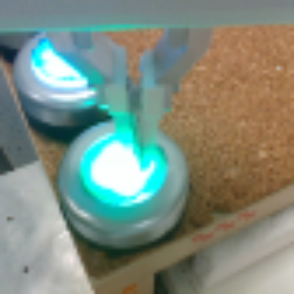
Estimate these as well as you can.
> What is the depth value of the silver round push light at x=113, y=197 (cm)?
17.4
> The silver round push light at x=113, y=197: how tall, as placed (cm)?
4.2
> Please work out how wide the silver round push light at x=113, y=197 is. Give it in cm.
6.2
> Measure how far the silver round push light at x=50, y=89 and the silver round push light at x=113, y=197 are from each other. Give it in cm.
7.7
